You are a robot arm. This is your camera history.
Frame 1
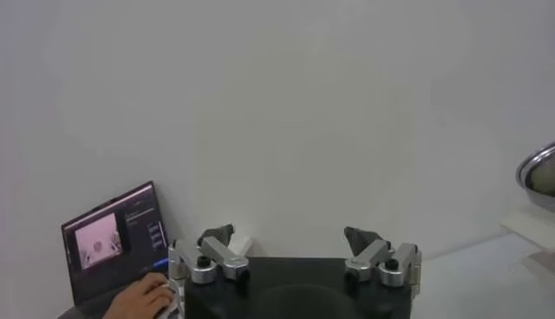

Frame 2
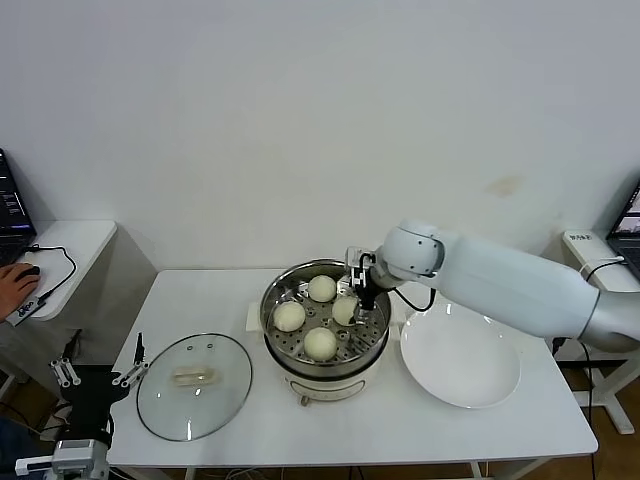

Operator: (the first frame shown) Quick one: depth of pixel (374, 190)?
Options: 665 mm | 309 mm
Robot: 665 mm
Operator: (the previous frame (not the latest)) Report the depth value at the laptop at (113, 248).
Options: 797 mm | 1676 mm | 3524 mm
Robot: 797 mm
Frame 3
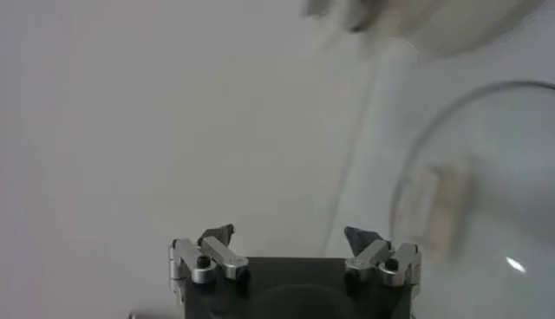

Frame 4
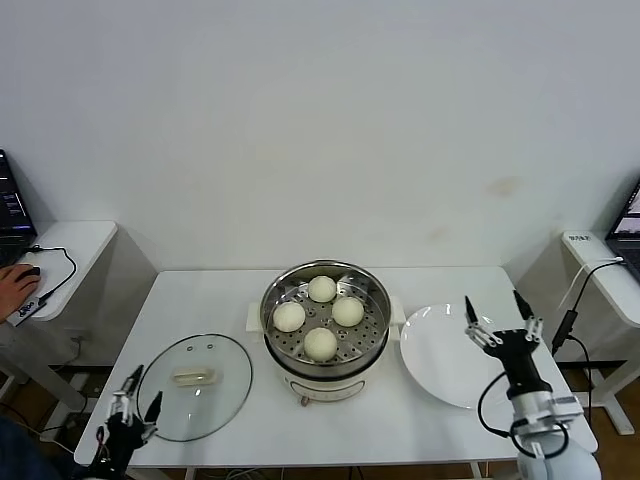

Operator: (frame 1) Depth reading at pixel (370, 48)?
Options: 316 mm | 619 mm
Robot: 619 mm
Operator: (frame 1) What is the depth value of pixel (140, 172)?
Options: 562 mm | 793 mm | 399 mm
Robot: 793 mm
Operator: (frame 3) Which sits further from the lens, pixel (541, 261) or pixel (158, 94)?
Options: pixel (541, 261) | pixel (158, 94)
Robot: pixel (158, 94)
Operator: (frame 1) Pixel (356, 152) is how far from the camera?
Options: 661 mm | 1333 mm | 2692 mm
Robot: 661 mm
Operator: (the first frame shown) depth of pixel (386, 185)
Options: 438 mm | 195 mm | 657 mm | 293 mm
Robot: 657 mm
